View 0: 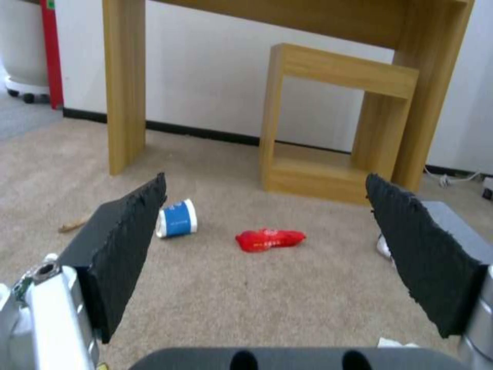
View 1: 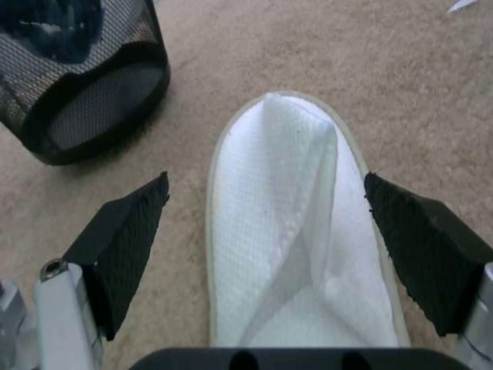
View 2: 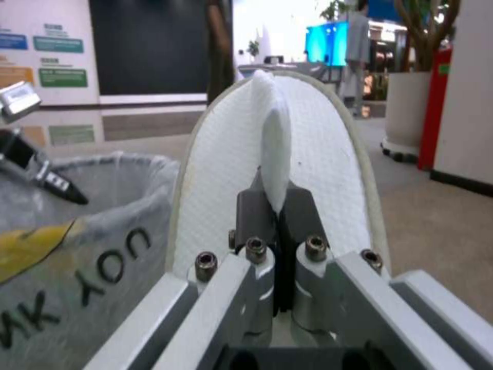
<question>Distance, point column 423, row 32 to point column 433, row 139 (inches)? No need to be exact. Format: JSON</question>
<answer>{"value_in": 23}</answer>
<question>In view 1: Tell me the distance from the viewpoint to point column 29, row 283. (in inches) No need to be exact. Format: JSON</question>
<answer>{"value_in": 8}</answer>
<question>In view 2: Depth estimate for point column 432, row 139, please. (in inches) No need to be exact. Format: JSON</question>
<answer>{"value_in": 59}</answer>
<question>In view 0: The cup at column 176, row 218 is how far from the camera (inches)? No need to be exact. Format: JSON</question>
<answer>{"value_in": 29}</answer>
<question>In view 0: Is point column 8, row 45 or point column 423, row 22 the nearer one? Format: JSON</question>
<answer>{"value": "point column 423, row 22"}</answer>
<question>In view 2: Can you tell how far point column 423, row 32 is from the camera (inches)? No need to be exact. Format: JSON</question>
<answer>{"value_in": 64}</answer>
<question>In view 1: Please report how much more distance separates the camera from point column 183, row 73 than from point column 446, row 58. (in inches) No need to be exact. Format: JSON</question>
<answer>{"value_in": 6}</answer>
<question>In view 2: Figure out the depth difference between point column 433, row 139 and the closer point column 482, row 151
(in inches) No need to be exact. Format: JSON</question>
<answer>{"value_in": 11}</answer>
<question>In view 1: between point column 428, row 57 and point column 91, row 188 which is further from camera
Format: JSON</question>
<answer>{"value": "point column 91, row 188"}</answer>
